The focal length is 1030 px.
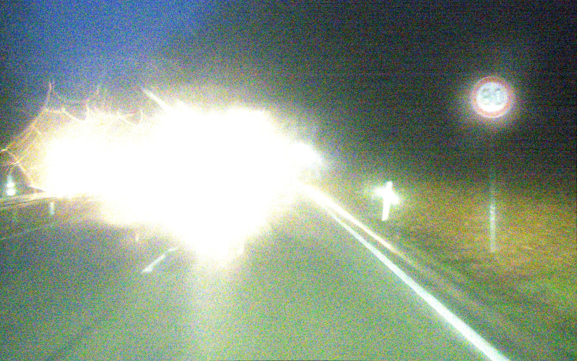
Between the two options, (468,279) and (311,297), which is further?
(468,279)

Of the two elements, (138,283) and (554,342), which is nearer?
(554,342)

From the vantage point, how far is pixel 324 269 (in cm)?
1475

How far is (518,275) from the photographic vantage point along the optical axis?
12.8 metres

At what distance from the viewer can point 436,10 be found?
14765 millimetres

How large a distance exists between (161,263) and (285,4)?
3013 centimetres

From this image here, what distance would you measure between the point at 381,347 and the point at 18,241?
17.6 metres

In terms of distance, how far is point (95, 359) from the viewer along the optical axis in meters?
7.96

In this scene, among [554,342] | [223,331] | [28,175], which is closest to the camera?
[554,342]

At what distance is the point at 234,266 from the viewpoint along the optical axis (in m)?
14.7

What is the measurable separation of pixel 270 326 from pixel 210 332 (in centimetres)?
82

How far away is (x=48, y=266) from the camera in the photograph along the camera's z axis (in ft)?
49.2

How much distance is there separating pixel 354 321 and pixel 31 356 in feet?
10.4

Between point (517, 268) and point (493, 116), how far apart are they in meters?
2.60

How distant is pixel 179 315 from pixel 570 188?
27.4 feet

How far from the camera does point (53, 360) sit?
7.88 metres

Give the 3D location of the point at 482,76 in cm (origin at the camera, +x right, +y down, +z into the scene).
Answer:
(281, -142, 1477)

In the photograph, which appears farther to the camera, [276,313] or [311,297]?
[311,297]

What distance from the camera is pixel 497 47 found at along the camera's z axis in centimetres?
1469

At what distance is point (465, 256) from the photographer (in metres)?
15.2

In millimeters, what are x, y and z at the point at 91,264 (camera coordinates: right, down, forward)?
(-2872, 1276, 15155)

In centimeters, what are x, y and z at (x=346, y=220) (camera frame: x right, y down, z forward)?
(157, 114, 2679)

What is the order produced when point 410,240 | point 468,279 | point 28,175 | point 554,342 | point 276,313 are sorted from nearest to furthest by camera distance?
1. point 554,342
2. point 276,313
3. point 468,279
4. point 410,240
5. point 28,175
